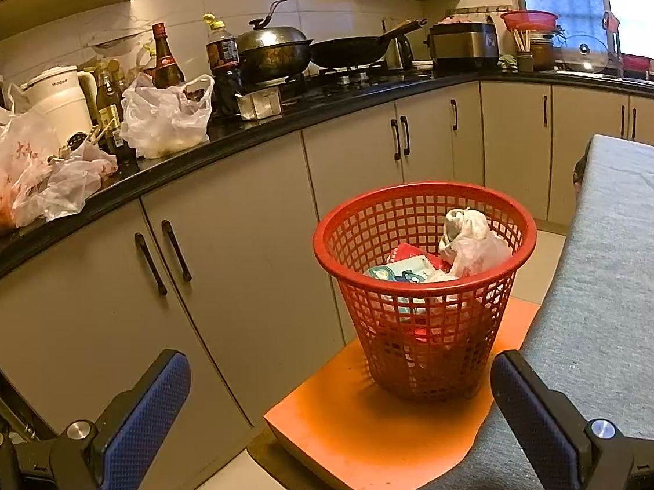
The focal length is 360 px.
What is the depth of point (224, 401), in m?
0.77
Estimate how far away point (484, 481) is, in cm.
12.4
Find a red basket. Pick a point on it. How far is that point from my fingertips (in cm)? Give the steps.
Where the fingertips would meet: at (340, 342), depth ≈ 13.1 cm
Red basket: at (425, 337), depth ≈ 28.6 cm
Ahead = object depth − fingertip depth = 28.6 − 13.1 = 15.5 cm
Right of the fingertips ≈ 7.1 cm
Down from the fingertips ≈ 3.9 cm
Distance = √(ahead² + right² + down²) = √(15.5² + 7.1² + 3.9²) = 17.5 cm
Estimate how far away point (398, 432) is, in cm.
32.7
